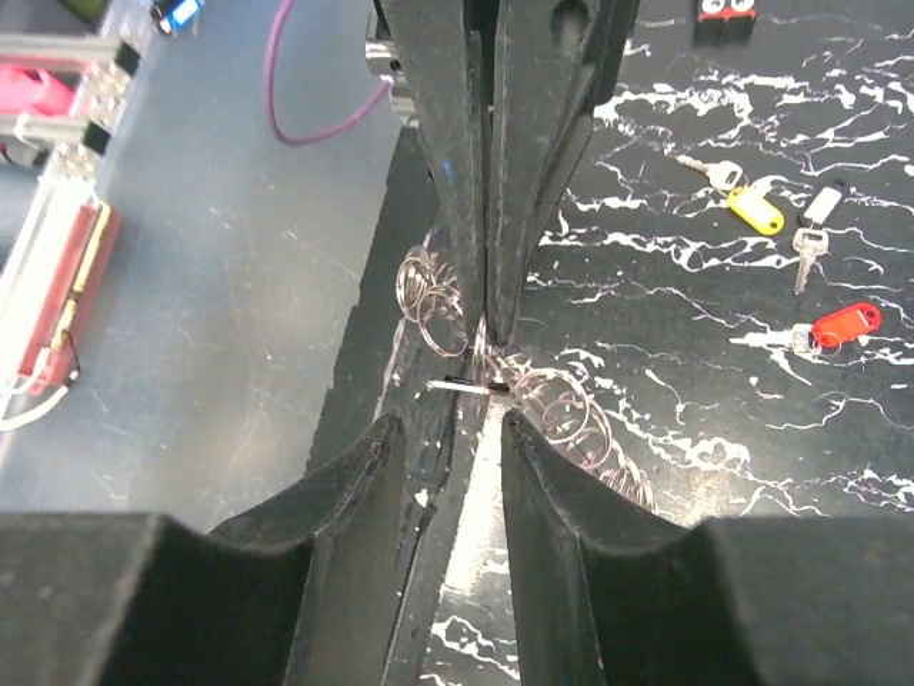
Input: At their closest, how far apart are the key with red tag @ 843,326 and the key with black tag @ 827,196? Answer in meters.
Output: 0.067
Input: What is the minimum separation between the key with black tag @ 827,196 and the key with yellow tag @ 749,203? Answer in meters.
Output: 0.010
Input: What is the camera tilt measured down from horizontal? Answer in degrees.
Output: 70
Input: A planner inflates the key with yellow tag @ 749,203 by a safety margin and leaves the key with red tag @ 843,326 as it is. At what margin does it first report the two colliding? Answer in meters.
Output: 0.076
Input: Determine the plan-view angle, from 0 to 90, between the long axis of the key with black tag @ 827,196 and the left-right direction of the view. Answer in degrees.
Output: 49
